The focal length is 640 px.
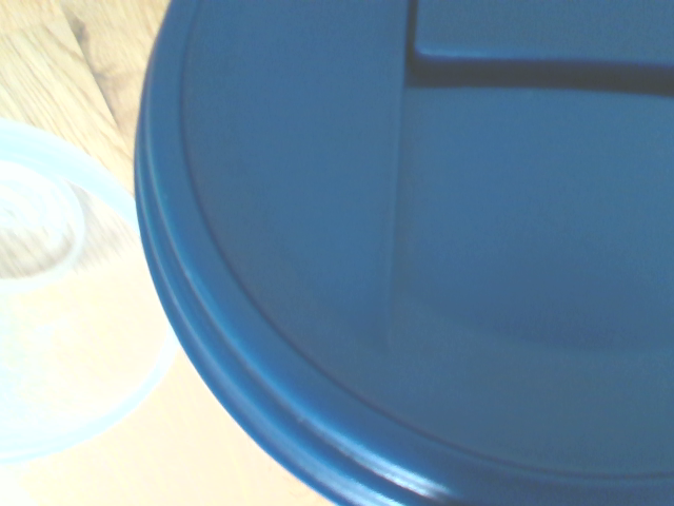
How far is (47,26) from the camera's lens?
301mm

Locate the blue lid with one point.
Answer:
(421,233)

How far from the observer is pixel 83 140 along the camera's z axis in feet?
1.096

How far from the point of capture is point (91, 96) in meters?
0.323

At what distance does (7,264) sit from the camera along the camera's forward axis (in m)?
0.361

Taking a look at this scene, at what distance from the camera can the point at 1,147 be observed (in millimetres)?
322

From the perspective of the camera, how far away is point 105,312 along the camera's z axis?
0.395m

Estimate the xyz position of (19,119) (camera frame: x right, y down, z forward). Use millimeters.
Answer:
(-159, -63, 321)

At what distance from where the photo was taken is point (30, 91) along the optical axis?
0.315 meters

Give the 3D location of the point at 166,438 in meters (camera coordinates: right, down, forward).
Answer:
(-0.124, 0.139, 0.467)

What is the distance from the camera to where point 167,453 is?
475 mm
